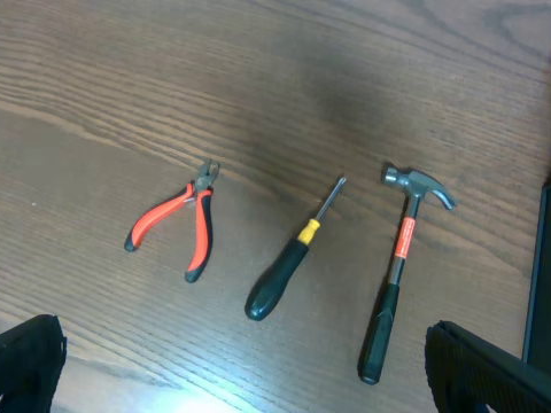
1. Find the distance between pixel <344, 116> and the camera.
36.7 centimeters.
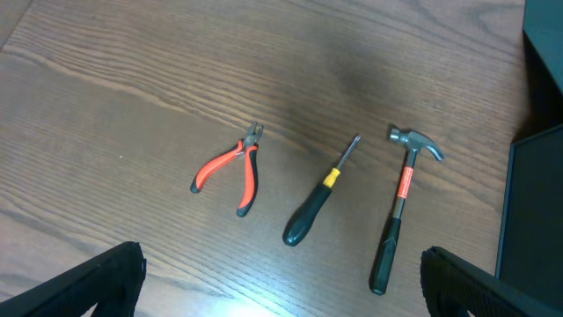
2. Find the distance between pixel <451, 144> and the camera.
33.9 centimeters.
